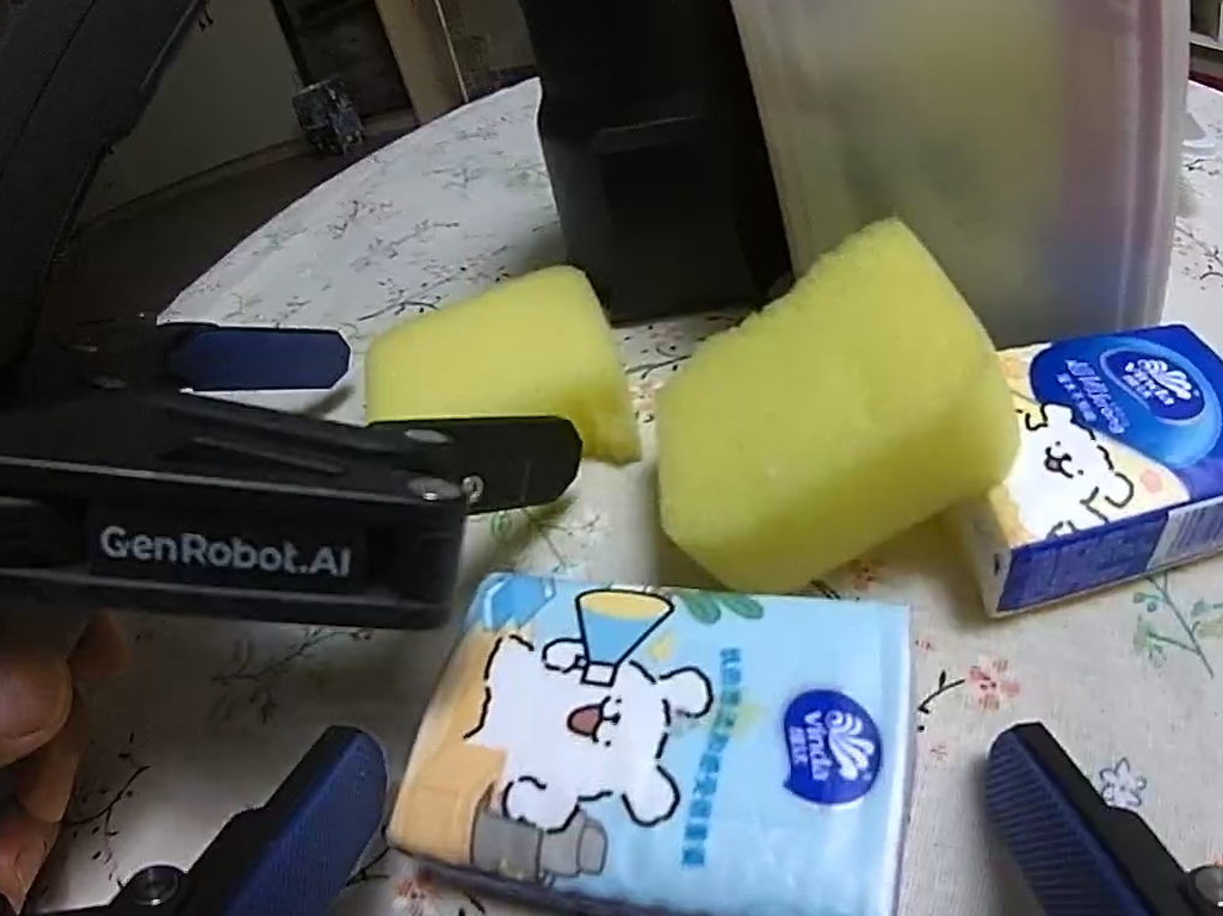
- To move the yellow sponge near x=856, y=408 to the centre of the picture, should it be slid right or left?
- Left.
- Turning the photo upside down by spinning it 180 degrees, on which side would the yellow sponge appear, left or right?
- Left.
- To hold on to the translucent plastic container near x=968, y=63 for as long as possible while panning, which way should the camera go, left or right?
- Right.
